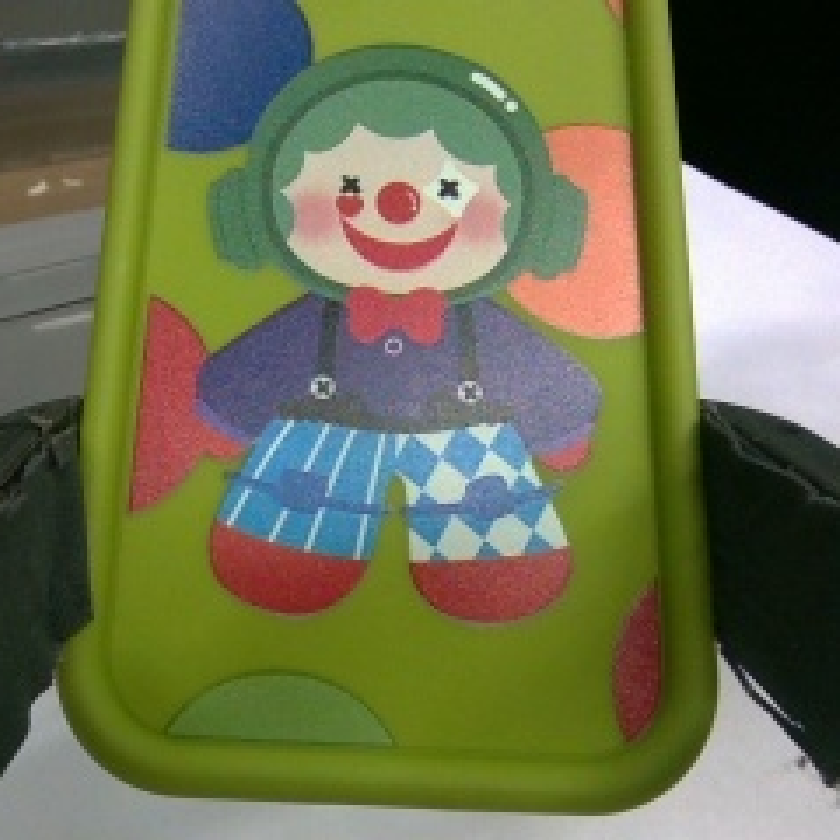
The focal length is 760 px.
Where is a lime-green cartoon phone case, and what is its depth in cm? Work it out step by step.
Pixel: (397, 628)
Opposite edges: (89, 406), (694, 406)
Apparent size = 694 - 89 = 605 px
Real size ≈ 6.8 cm
Distance from the camera = focal length · real size / apparent size = 760 · 6.8 / 605 = 8.5 cm
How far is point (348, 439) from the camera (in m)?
0.09
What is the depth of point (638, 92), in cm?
9.3
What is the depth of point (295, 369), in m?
0.09
